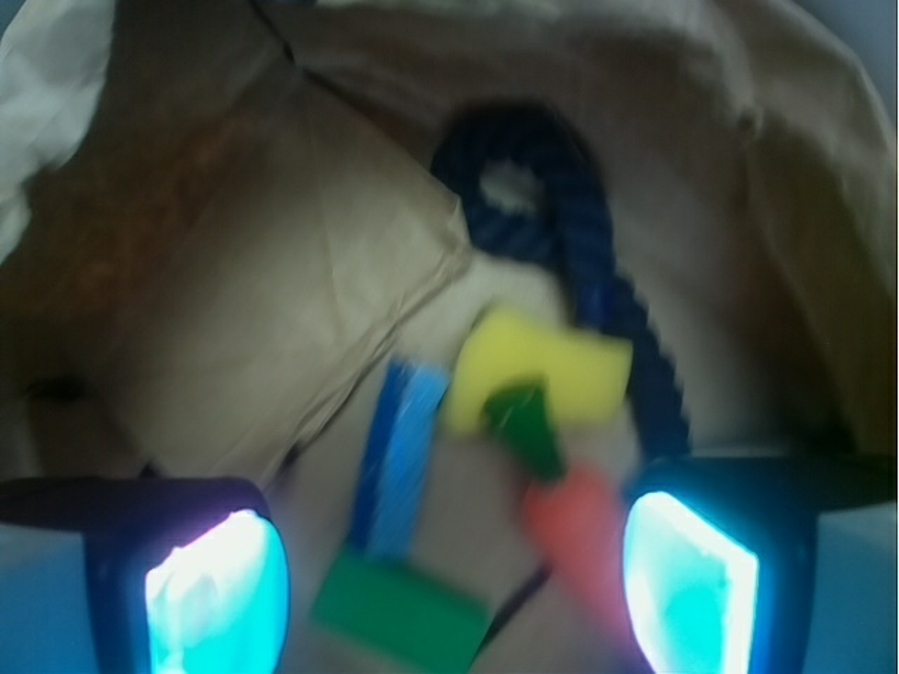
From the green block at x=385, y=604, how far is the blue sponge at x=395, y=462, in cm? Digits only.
6
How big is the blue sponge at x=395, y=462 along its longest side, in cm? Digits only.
7
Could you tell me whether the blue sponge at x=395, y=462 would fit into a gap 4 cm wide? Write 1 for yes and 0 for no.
1
